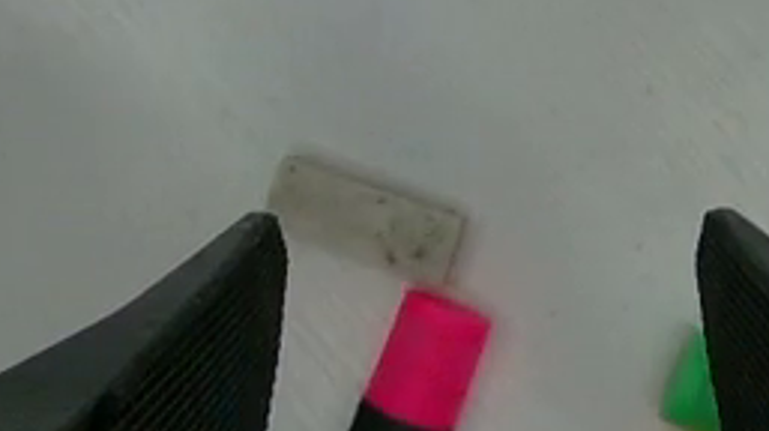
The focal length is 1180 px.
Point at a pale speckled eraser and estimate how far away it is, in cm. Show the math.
Pixel: (336, 208)
Opposite edges: (274, 186), (457, 253)
Span in the image = √((457 - 274)² + (253 - 186)²) = 195 px
True span ≈ 5.5 cm
Depth = focal length × true span / span in the image = 1180 × 5.5 / 195 = 33.3 cm
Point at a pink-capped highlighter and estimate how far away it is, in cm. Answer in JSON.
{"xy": [435, 342], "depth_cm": 32.0}
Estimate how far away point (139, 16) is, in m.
0.345
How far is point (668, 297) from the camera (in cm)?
33.3
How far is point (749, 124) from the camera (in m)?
0.334
